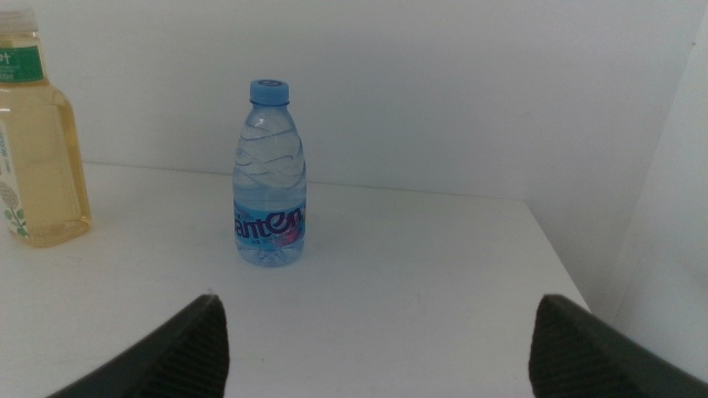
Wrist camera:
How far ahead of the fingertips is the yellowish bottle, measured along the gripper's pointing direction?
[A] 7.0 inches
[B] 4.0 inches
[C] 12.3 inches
C
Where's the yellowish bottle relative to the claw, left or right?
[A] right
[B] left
B
